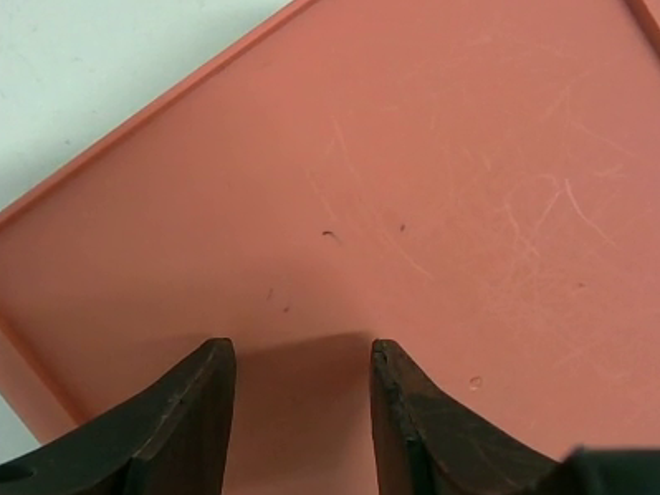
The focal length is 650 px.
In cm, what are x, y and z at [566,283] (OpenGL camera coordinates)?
(5.6, -0.9, -15.3)

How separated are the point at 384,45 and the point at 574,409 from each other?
97mm

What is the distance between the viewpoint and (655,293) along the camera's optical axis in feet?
0.506

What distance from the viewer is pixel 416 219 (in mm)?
150

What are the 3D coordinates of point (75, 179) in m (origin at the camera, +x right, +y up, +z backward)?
(-0.057, 0.015, -0.145)

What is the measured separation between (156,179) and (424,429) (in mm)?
88

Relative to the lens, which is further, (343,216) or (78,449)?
(343,216)

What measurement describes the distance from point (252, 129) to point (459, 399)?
0.080 m

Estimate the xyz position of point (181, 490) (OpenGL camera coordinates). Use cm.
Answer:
(-2.2, -3.6, -9.4)

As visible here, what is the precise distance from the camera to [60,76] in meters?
0.283

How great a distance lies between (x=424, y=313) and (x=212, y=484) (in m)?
0.062

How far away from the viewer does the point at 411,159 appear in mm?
149

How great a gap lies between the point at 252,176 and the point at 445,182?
0.145 feet

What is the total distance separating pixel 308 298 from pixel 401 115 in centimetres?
4.7

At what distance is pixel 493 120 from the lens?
0.490 ft

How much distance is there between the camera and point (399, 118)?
148 mm

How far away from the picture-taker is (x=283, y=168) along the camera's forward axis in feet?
0.484

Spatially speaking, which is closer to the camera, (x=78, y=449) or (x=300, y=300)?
(x=78, y=449)

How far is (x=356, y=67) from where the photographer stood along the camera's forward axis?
0.147 m

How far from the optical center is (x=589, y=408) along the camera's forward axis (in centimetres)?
15.6
